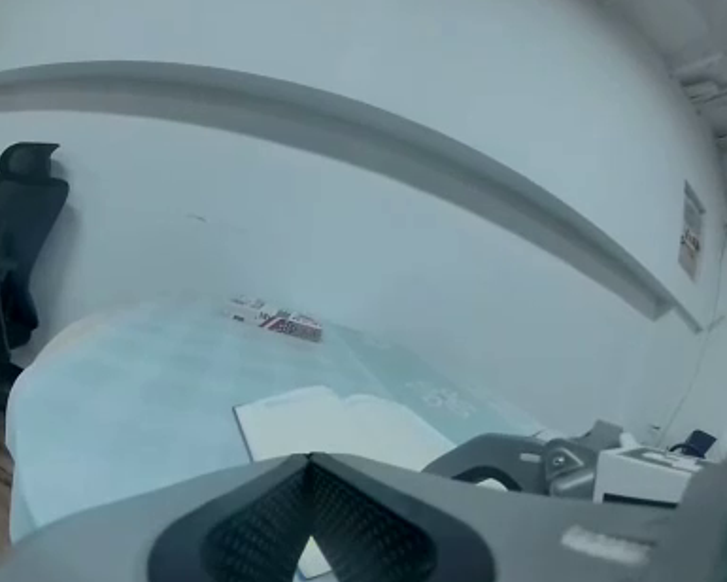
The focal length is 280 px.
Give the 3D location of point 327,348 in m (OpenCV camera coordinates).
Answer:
(-0.085, 0.141, 0.683)

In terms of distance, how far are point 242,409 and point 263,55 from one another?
1.041 meters

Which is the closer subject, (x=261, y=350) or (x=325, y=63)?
(x=261, y=350)

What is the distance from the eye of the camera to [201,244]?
3.019ft

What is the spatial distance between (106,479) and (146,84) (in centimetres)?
134.6

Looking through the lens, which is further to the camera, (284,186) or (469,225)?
(469,225)

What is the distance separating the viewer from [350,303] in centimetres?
106.8

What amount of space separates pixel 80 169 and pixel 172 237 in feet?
1.766

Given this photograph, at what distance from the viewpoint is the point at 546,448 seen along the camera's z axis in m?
0.154

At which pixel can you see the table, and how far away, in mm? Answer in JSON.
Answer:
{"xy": [123, 390], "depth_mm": 232}

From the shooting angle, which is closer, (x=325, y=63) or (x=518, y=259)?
(x=325, y=63)

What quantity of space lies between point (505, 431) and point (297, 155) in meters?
1.021

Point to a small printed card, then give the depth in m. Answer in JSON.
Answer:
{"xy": [282, 325], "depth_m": 0.679}

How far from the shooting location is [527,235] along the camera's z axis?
47.93 inches

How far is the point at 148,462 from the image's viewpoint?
0.167 m

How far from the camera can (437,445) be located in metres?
0.371

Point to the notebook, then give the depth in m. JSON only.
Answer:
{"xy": [329, 424], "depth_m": 0.318}

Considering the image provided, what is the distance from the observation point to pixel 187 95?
0.847m

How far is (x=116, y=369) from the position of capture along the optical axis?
0.846ft

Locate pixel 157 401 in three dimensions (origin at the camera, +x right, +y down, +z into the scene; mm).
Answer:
(-222, 121, 244)
